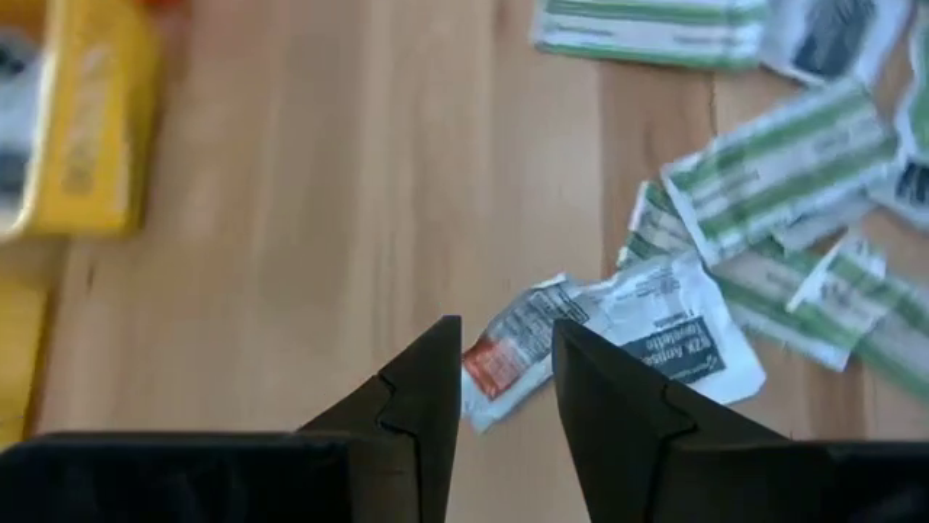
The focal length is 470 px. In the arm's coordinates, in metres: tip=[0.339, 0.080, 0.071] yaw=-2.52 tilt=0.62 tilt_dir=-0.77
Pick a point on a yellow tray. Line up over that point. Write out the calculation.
Yellow tray: at (95, 34)
Spot straight below the gripper: (519, 364)
Offset right in the image: about -0.144 m
Offset up in the image: about 0.112 m
Image right, in the arm's axes = (cos(yaw), sin(yaw)) = (cos(-2.52), sin(-2.52)) = (-0.813, -0.582)
Image up, in the arm's axes = (-sin(yaw), cos(yaw)) = (0.582, -0.813)
Move = offset right * image right + offset up * image up = -0.144 * (-0.813, -0.582) + 0.112 * (0.582, -0.813) = (0.182, -0.007) m
Goal = tip + move = (0.339, 0.080) + (0.182, -0.007) = (0.521, 0.073) m
Length of the move = sqrt(0.182^2 + (-0.007)^2) = 0.182 m
Lined up to begin with (within 0.02 m)? 0.182 >= 0.02, so no
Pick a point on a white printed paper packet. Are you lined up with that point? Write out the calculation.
White printed paper packet: at (698, 34)
Spot straight below the gripper: (519, 364)
Offset right in the image: about 0.077 m
Offset up in the image: about 0.130 m
Image right, in the arm's axes = (cos(yaw), sin(yaw)) = (cos(-2.52), sin(-2.52)) = (-0.813, -0.582)
Image up, in the arm's axes = (-sin(yaw), cos(yaw)) = (0.582, -0.813)
Move = offset right * image right + offset up * image up = 0.077 * (-0.813, -0.582) + 0.130 * (0.582, -0.813) = (0.013, -0.151) m
Goal = tip + move = (0.339, 0.080) + (0.013, -0.151) = (0.352, -0.071) m
Length of the move = sqrt(0.013^2 + (-0.151)^2) = 0.152 m
Lined up (within 0.02 m)? 0.152 >= 0.02, so no
